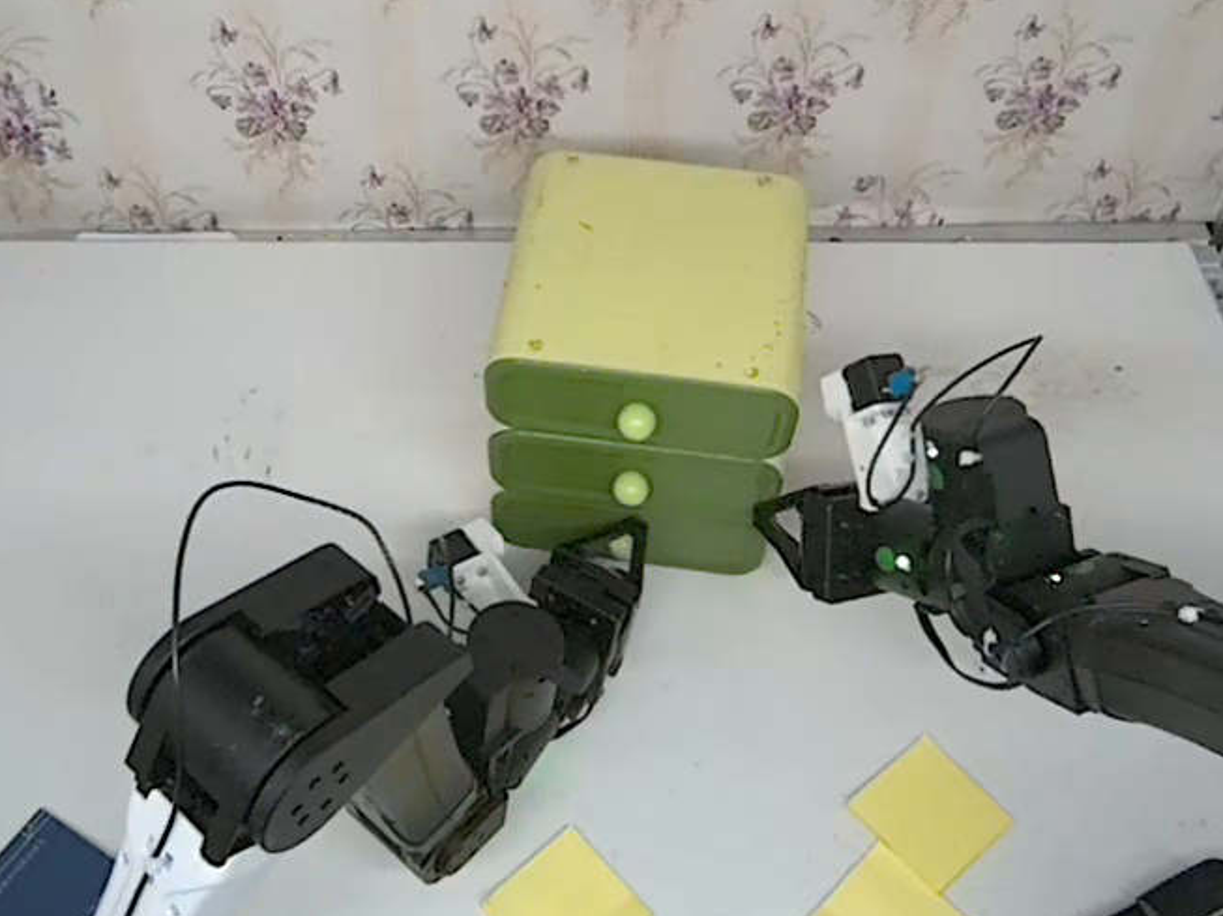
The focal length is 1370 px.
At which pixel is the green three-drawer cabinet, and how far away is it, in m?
(641, 381), 0.849 m
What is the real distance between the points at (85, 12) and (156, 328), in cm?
27.9
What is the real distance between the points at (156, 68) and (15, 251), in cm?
23.8
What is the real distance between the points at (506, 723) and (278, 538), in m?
0.227
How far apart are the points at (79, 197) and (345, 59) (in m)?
0.289
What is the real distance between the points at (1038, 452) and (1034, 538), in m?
0.047
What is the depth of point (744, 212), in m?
0.933
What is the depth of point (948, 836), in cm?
89.1
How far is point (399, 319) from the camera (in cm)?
124.0
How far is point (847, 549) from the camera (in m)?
0.827
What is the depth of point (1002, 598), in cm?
70.3
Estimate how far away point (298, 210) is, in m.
1.242
